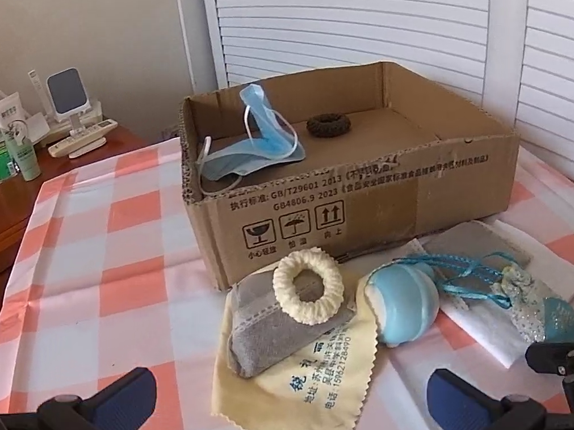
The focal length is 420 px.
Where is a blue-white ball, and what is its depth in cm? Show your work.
Pixel: (402, 308)
Endpoints: (393, 261), (416, 339)
Span in the image = sqrt((416 - 393)^2 + (339 - 261)^2) = 81 px
Actual span ≈ 4.8 cm
Distance = focal length * actual span / span in the image = 420 * 4.8 / 81 = 24.9 cm
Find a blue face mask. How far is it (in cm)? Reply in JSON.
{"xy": [257, 147], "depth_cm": 38.0}
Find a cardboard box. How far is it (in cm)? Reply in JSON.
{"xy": [353, 209], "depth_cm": 28.5}
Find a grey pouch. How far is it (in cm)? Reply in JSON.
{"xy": [274, 331], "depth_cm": 24.9}
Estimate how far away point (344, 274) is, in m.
0.292
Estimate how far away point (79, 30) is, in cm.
76.9
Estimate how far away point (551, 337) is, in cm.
21.8
